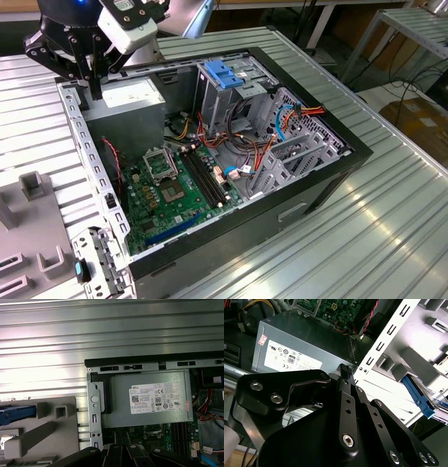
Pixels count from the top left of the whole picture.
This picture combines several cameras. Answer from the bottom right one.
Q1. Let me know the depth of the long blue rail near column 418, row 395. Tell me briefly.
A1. About 0.282 m.

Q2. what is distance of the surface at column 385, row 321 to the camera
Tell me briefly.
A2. 0.160 m, roughly.

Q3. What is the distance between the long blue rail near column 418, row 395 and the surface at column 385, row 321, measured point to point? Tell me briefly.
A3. Somewhere around 0.192 m.

